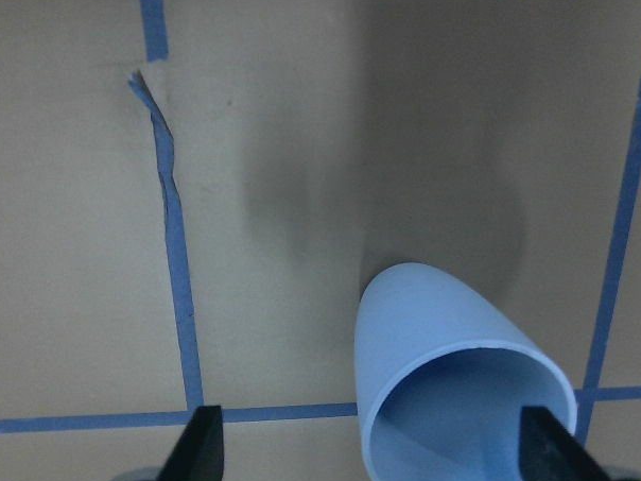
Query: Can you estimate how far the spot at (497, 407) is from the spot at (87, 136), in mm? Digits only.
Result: 228
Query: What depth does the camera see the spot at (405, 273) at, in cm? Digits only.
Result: 24.8
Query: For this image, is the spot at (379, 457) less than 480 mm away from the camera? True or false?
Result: true
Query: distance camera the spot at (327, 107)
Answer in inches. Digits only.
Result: 9.4
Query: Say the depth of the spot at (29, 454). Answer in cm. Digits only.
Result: 29.6
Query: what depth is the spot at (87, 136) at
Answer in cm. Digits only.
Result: 23.7
